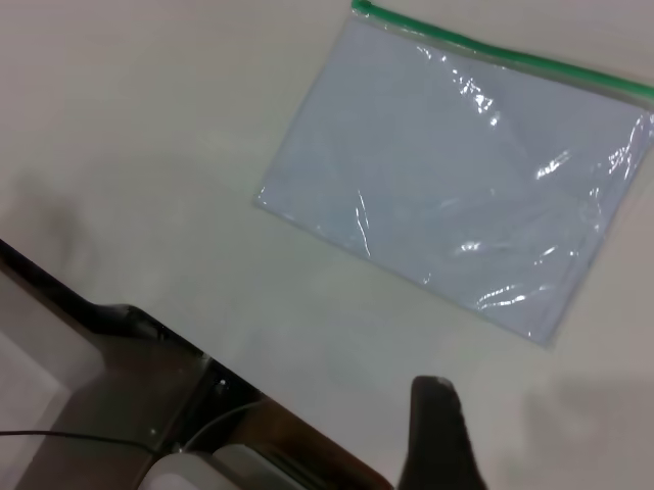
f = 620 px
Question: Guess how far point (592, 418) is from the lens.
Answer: 19.5 in

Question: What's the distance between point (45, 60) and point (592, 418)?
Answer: 28.3 in

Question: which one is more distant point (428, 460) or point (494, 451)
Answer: point (494, 451)

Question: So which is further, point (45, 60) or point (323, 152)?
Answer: point (45, 60)

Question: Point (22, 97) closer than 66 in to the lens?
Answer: yes

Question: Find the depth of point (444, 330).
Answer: 21.6 in

